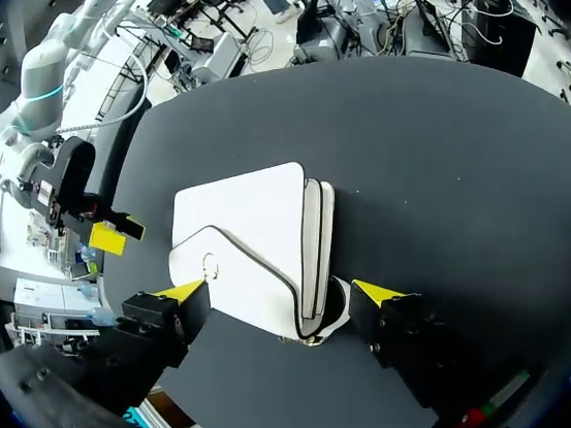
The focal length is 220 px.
Work out how far the surface at (122, 76) is from the camera's viewpoint.
A) 568 centimeters
B) 300 centimeters
B)
Is the surface at (163, 126) less than 90 centimeters away from where the picture was taken?
A) No
B) Yes
B)
which one closer to camera, the surface at (215, 192) or the surface at (173, 114)?
A) the surface at (173, 114)
B) the surface at (215, 192)
B)
